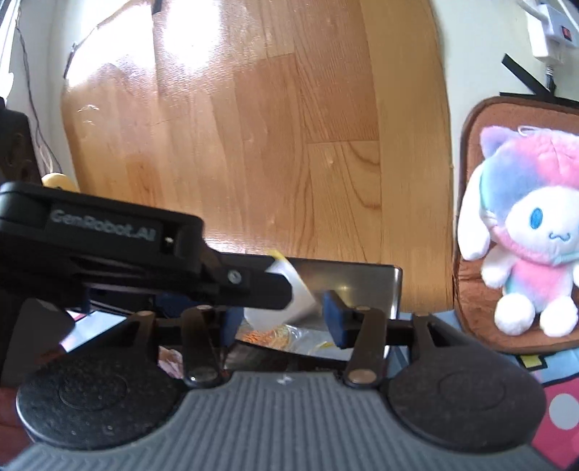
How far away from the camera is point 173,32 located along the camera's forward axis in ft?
0.989

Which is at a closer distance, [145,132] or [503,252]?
[503,252]

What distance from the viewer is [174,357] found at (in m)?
0.176

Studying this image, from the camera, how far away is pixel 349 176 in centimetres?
30.7

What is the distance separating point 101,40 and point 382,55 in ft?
1.717

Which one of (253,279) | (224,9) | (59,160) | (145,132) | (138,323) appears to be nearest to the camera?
(138,323)

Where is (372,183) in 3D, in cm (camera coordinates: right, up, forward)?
(10.6, 5.7, 30.1)

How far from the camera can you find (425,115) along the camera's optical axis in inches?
9.78

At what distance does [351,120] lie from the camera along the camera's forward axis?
28.0 centimetres

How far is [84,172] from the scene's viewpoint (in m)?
0.482

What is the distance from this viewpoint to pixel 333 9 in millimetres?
229

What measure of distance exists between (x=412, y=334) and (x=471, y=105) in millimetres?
284

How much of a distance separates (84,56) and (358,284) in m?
0.669

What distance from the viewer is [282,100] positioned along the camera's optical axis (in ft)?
0.976

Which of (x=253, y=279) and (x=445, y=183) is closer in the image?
(x=253, y=279)

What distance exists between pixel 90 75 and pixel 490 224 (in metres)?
0.686

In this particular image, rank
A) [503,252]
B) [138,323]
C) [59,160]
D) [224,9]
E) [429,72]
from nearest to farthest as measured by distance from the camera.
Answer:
[138,323] < [503,252] < [429,72] < [224,9] < [59,160]

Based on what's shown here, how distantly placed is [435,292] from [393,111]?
22.3 cm

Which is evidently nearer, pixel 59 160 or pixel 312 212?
pixel 312 212

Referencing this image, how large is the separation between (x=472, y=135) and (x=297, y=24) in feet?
0.776

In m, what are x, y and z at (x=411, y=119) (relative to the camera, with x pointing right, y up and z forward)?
(0.144, 0.126, 0.256)

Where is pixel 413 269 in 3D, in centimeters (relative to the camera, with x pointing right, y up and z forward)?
(16.7, -4.6, 31.2)

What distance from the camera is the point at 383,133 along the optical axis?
0.899ft
